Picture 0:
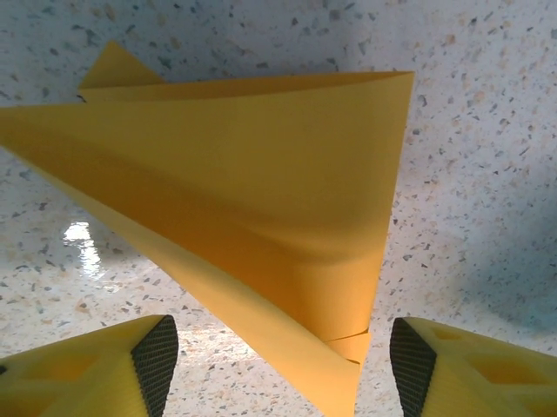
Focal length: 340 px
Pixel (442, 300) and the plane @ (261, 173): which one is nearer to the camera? the plane @ (261, 173)
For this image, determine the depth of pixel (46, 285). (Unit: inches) 4.1 inches
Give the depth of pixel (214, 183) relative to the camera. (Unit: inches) 3.9 inches
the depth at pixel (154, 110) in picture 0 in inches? 3.5 inches
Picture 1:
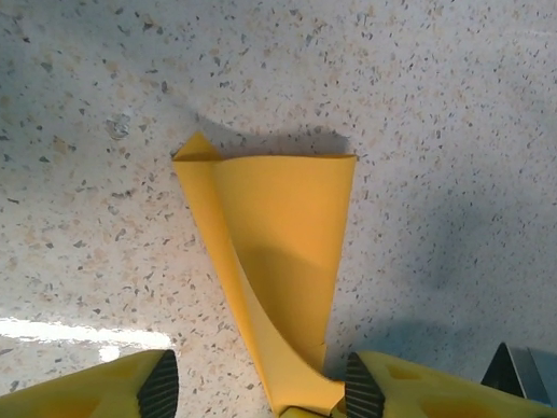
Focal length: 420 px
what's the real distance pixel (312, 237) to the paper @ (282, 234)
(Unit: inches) 0.7 inches
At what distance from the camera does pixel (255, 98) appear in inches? 6.2 inches
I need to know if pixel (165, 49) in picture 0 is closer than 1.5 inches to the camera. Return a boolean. false
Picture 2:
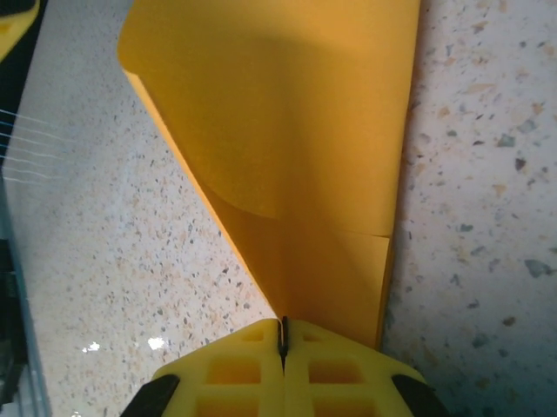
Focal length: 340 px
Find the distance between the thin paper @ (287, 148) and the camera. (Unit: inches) 3.9 inches
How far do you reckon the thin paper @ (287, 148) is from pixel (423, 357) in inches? 2.5 inches
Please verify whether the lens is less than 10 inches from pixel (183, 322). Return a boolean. true
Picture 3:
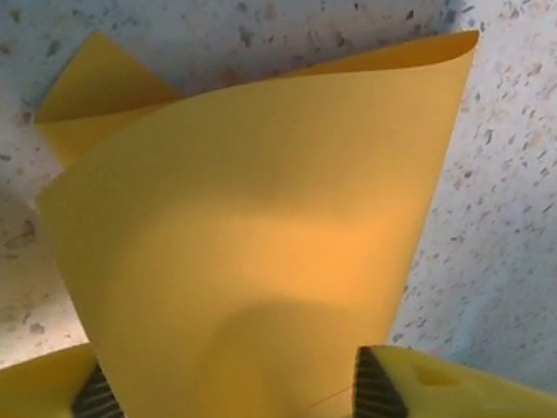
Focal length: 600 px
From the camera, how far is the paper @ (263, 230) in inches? 3.9 inches
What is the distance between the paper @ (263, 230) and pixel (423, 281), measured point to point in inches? 3.3 inches
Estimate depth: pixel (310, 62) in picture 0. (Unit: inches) 3.8 inches
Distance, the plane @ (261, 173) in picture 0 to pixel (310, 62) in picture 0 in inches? 1.4 inches
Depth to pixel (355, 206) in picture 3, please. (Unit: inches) 4.5 inches
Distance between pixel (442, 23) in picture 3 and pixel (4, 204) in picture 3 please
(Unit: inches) 3.4 inches
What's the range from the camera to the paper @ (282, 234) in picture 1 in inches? 6.9 inches
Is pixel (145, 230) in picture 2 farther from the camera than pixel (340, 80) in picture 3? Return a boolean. true
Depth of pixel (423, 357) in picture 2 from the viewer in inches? 3.0 inches
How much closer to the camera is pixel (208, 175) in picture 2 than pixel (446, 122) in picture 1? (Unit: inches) 5.3 inches
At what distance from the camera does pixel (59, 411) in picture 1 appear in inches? 2.6 inches
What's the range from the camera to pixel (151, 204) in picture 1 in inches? 5.7 inches
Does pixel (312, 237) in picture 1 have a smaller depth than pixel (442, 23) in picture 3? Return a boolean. false
